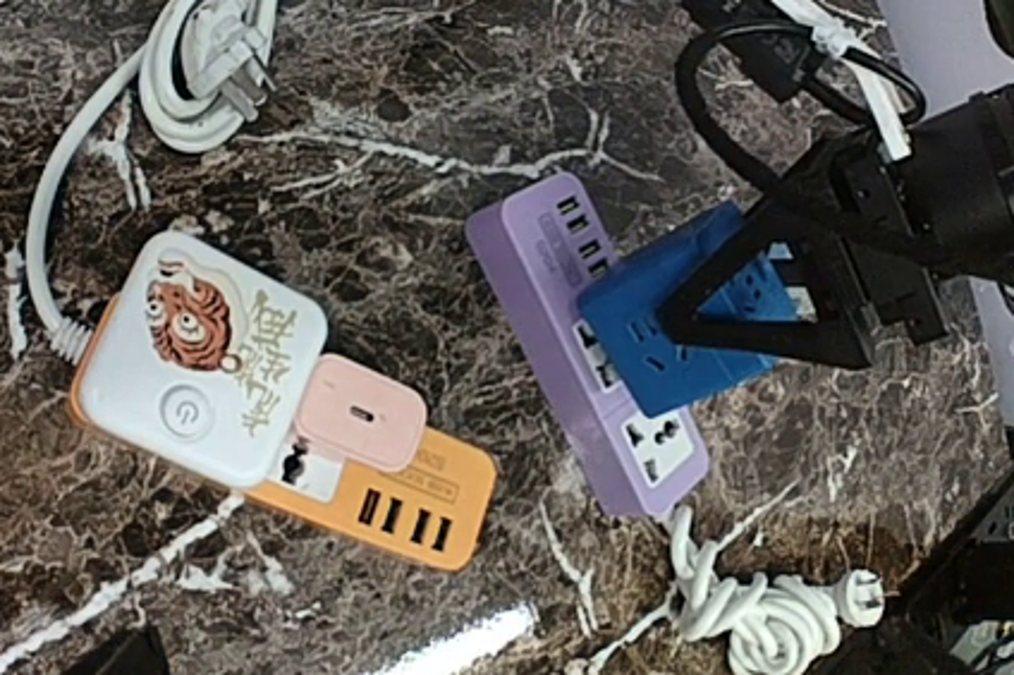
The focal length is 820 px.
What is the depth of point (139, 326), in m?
0.197
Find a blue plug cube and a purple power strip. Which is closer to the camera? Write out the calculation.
Blue plug cube: at (668, 376), depth ≈ 31.5 cm
Purple power strip: at (539, 245), depth ≈ 34.9 cm
Comparison: 31.5 < 34.9
Closer: blue plug cube
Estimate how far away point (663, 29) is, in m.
0.476
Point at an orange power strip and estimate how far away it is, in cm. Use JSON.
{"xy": [422, 511], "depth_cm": 29.1}
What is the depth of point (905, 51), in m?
0.700
